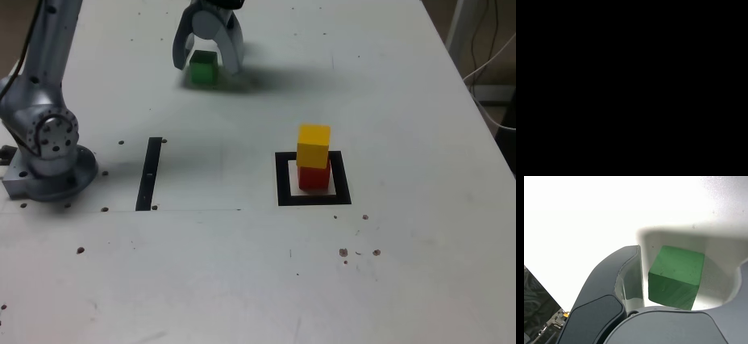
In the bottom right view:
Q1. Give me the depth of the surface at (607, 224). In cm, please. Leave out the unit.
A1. 16.3

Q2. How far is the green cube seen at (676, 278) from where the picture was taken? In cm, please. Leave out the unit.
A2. 11.7

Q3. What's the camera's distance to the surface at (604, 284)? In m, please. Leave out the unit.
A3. 0.081

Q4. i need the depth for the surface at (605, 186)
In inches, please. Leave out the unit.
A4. 5.3

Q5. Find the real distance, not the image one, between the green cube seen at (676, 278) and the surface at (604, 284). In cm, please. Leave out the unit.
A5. 6.0

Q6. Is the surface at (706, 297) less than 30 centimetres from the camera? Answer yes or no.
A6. Yes.

